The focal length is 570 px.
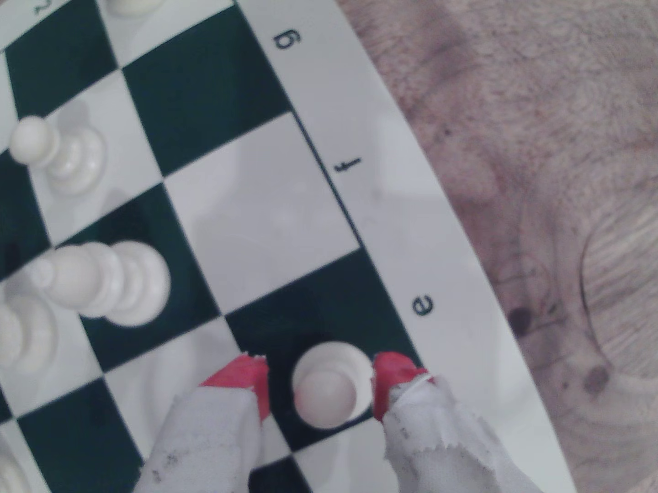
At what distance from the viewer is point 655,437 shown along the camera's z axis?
0.119 metres

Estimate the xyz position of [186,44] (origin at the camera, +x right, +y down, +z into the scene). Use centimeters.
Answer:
(-3.8, -5.5, 13.9)

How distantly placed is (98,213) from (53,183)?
0.016 m

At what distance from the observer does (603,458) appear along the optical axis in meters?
0.120

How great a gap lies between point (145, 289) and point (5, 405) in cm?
6.4

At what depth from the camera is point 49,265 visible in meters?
0.092

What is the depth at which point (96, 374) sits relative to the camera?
0.434ft

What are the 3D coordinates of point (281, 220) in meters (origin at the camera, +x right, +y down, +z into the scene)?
(-0.011, -0.006, 0.132)

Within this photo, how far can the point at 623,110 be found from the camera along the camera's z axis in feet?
0.422

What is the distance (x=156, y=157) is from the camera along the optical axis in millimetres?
136

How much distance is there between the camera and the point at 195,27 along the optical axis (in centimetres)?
13.9

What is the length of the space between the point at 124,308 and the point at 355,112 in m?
0.072

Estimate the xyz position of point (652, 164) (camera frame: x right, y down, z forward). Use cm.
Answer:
(8.7, -2.3, 12.7)

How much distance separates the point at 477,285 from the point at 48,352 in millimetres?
110

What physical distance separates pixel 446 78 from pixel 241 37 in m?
0.054

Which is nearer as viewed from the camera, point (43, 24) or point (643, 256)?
point (643, 256)

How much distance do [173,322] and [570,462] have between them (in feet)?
0.347

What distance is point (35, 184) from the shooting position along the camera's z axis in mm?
139

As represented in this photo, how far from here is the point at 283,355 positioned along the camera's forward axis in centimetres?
12.9
